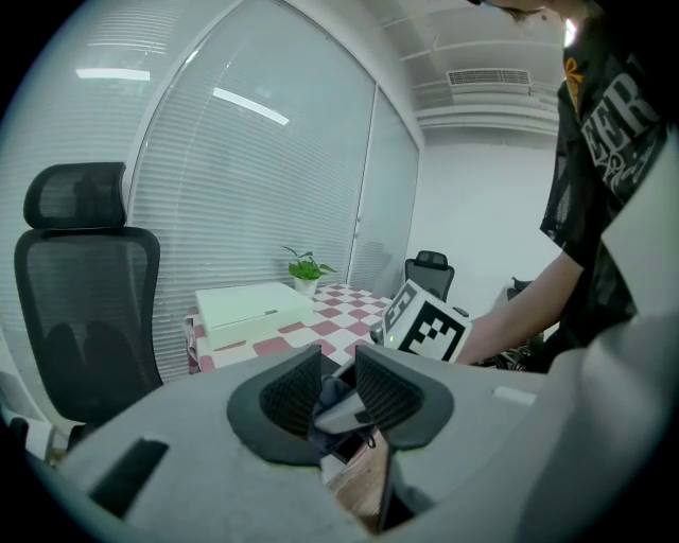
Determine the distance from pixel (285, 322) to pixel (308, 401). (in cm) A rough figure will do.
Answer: About 38 cm.
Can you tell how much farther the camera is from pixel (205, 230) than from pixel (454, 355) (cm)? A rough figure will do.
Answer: About 33 cm.
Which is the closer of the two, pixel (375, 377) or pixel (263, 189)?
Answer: Should be pixel (375, 377).
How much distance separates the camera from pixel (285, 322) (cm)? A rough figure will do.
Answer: Looks like 44 cm.
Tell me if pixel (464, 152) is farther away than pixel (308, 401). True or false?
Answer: true
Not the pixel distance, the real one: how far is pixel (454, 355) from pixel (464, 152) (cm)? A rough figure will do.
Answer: They're about 244 cm apart.
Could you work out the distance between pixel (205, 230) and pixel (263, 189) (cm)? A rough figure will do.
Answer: About 27 cm apart.
